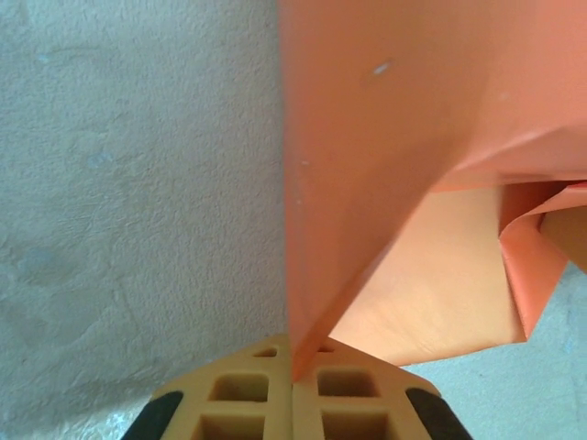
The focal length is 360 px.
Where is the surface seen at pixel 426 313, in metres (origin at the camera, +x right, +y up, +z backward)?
(0.048, -0.033, -0.123)

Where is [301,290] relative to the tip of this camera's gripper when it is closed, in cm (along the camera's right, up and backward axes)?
(0.3, 1.3, -1.2)

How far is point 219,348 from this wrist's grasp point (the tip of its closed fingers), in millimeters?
22

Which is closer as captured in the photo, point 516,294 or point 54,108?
point 54,108

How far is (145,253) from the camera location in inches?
3.61

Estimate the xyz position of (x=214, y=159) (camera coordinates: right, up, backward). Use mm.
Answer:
(-20, 15, -94)

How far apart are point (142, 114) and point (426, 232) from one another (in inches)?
3.65

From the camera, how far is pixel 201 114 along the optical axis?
0.299 feet

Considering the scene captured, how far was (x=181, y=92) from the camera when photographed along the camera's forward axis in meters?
0.089

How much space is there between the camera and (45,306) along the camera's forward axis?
0.086 meters

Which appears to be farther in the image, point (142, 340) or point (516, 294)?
point (516, 294)

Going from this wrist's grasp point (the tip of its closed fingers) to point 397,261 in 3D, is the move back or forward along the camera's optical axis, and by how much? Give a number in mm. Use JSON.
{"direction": "forward", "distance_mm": 24}

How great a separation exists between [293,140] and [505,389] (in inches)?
5.08

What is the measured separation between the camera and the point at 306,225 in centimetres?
10.2

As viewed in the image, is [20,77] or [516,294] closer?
[20,77]

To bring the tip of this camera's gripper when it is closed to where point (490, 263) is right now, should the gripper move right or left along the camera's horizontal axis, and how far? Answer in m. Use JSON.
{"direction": "right", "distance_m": 0.071}

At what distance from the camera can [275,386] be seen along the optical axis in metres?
0.066

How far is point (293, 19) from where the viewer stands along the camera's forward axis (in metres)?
0.092

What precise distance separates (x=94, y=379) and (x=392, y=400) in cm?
7.6

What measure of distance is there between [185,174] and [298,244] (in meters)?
0.037

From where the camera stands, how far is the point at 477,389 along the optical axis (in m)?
0.135

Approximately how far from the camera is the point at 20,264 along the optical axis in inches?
3.29

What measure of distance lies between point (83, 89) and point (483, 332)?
5.83 inches

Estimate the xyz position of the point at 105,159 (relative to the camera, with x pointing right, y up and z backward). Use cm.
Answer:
(-4.5, 1.4, -8.6)
